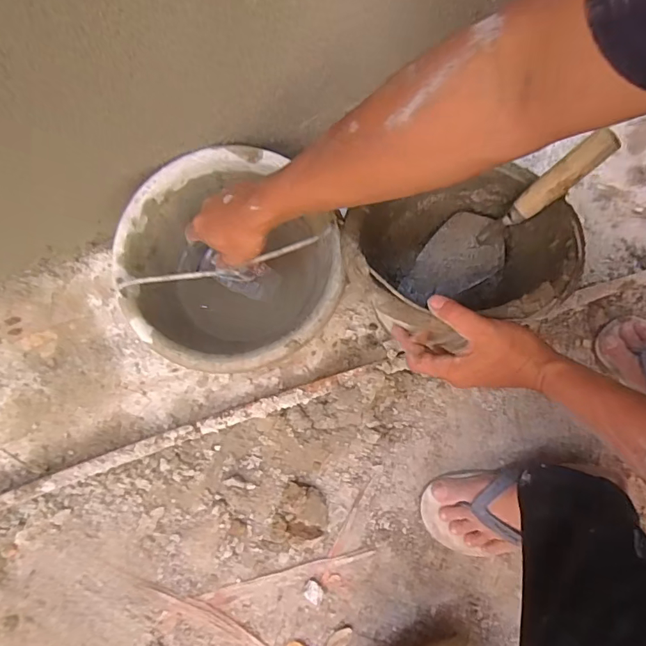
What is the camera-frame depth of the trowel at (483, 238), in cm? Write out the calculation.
Edge pixels: (423, 307), (602, 129)
Physical size across the view ≈ 31.6 cm
Size in pixels = √((602 - 423)² + (307 - 129)²) = 252 px
Focal length ≈ 450 px
Depth = focal length · physical size / size in pixels = 450 · 31.6 / 252 = 56.4 cm
